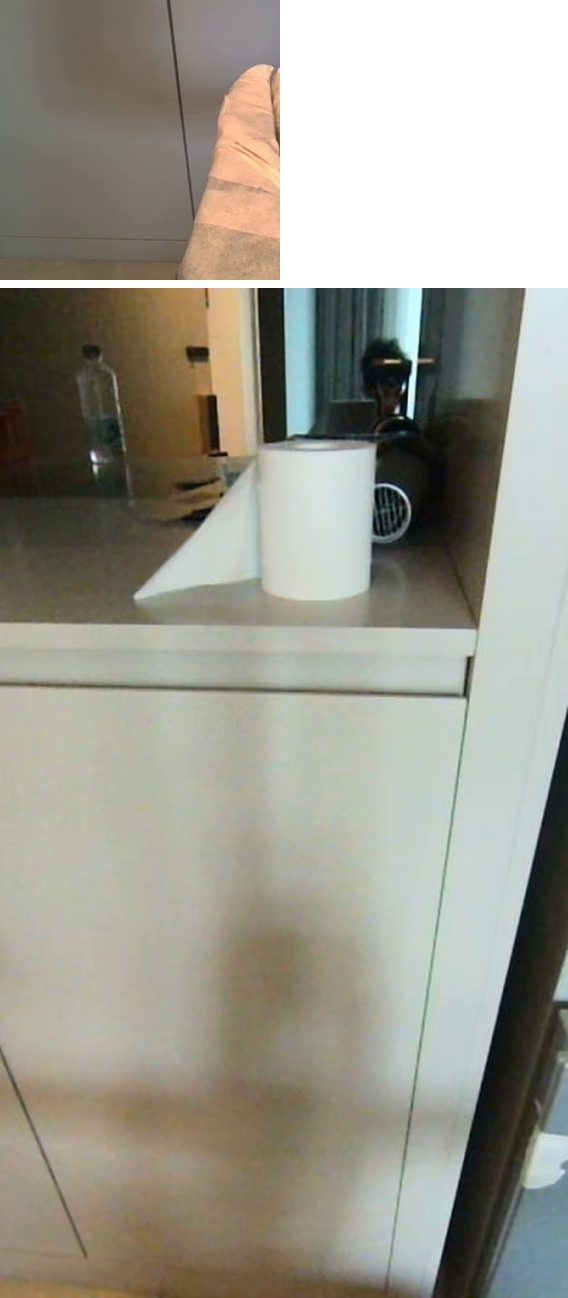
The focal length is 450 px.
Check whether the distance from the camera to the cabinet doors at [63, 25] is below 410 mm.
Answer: No
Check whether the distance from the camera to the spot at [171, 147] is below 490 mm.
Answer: No
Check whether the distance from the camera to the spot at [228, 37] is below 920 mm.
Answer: Yes
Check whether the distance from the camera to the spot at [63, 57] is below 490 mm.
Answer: No
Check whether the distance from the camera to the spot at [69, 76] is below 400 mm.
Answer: No
